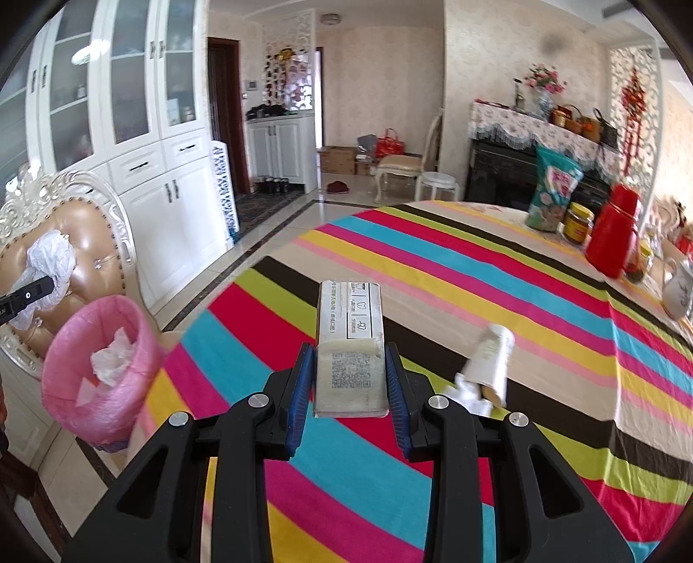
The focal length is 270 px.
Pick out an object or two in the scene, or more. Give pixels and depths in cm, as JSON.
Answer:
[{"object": "striped tablecloth", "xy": [433, 269], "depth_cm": 44.8}, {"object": "white paper roll", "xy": [487, 368], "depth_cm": 23.9}, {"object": "small cardboard box", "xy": [350, 347], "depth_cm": 11.5}]

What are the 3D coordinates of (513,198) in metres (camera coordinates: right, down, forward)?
(1.486, -0.797, 1.994)

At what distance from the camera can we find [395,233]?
552 mm

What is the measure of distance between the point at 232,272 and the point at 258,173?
1906mm

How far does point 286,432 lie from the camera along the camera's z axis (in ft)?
0.219

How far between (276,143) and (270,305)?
9.992 ft

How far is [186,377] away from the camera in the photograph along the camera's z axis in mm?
266

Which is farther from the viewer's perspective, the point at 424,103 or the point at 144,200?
the point at 424,103

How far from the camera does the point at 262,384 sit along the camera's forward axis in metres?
0.270

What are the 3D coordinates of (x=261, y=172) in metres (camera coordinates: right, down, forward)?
(-1.118, -1.455, 3.079)

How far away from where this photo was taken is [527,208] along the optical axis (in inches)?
75.25

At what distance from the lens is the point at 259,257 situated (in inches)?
76.35

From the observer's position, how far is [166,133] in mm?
1118

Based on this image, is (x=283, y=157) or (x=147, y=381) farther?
(x=283, y=157)

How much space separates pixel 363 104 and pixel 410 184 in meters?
1.540

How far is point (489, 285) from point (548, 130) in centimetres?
219.3

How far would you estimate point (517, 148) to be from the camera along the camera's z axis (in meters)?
1.688

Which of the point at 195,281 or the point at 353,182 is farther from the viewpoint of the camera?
the point at 353,182
